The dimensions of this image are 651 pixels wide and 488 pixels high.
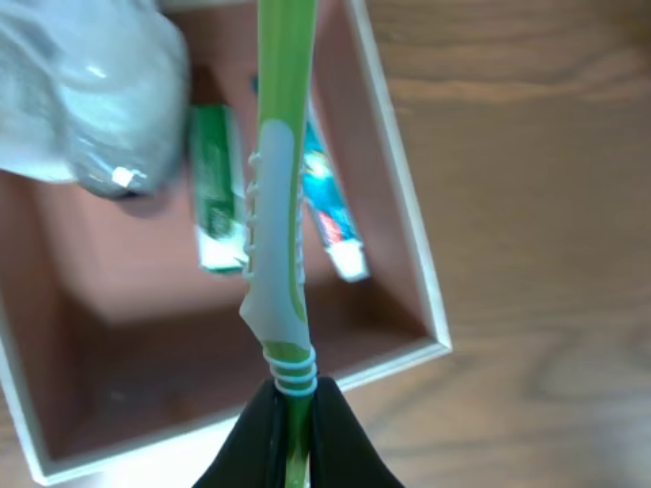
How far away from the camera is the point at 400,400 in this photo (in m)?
0.312

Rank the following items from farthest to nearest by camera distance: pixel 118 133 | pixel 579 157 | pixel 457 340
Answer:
pixel 579 157
pixel 457 340
pixel 118 133

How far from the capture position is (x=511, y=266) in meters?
0.336

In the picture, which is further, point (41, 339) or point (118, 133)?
point (41, 339)

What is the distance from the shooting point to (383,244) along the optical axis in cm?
25.9

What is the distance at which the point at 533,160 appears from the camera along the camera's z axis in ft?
1.124

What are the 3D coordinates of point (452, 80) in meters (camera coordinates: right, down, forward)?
(0.091, -0.118, 0.326)

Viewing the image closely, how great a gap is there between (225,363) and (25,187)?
0.516 ft

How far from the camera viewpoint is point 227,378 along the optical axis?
276 millimetres

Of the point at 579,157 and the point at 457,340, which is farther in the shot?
the point at 579,157

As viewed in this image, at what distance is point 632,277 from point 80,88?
1.316ft

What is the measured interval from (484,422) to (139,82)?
0.316 meters

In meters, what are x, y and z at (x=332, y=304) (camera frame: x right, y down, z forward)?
(0.004, 0.040, 0.295)

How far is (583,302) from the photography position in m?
0.353

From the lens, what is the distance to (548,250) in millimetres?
345

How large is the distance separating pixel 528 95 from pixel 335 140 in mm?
161

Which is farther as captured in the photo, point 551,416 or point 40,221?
point 551,416

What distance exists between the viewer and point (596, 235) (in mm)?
356

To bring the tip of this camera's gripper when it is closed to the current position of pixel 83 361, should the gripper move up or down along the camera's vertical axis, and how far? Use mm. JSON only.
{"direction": "down", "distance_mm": 38}

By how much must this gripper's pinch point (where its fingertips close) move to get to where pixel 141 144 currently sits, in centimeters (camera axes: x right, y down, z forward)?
(-6.1, -7.2, 6.7)

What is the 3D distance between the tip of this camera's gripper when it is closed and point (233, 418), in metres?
0.113

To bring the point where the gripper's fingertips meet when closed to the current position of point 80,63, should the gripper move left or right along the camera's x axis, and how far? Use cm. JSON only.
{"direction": "left", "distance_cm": 6.8}

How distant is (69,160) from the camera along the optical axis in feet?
0.530

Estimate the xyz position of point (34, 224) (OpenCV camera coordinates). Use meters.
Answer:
(-0.165, -0.011, 0.236)

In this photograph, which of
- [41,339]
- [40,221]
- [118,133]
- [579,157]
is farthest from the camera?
[579,157]

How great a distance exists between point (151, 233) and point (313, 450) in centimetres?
23.3

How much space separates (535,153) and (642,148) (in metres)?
0.098
